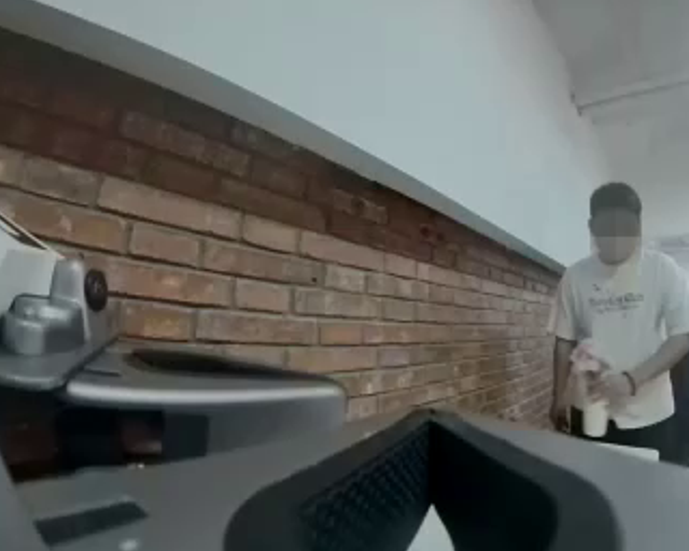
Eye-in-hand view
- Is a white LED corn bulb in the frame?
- Nope
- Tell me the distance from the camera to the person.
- About 80.0 cm
